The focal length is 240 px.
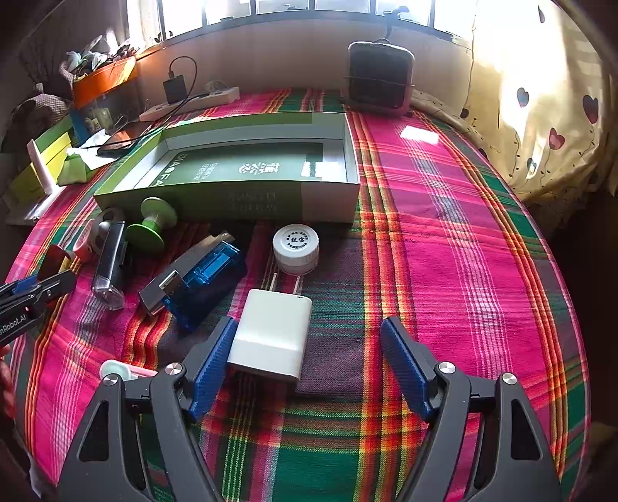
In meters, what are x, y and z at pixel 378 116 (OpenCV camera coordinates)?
(0.119, -0.239, 0.333)

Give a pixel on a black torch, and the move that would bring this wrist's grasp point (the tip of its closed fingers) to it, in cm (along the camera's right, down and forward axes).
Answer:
[110, 263], offset (-13.3, -3.4, -1.1)

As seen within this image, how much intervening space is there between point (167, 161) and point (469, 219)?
33.8 centimetres

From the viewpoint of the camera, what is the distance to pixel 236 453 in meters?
0.080

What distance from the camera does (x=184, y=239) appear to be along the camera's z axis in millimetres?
161

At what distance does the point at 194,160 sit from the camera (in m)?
0.237

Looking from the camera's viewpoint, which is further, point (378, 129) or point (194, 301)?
point (378, 129)

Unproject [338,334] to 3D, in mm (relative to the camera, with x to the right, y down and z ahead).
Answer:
(16, 39, 119)

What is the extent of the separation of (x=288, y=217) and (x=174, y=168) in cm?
17.0

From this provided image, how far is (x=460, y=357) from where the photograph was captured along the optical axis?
0.105m

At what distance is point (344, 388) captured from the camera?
3.97 inches

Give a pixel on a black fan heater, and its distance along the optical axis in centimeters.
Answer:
(379, 77), 28.6 centimeters

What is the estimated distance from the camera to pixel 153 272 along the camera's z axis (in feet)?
0.471

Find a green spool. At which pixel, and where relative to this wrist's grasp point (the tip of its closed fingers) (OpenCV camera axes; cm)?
[153,224], offset (-11.1, -6.1, 1.3)

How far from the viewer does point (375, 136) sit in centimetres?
27.2

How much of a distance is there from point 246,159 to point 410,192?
0.544 feet

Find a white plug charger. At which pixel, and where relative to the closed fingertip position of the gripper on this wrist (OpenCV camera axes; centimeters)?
(272, 336), offset (-1.6, -0.3, -3.0)

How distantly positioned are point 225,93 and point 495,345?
569 millimetres

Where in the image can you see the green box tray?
[247, 170]

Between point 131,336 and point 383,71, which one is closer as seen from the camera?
point 131,336

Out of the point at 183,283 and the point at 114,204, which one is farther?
the point at 114,204

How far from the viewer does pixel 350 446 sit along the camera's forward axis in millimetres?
83

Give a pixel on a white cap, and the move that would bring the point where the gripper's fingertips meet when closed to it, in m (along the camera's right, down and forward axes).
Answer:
[296,247], offset (-0.007, -0.043, 0.004)
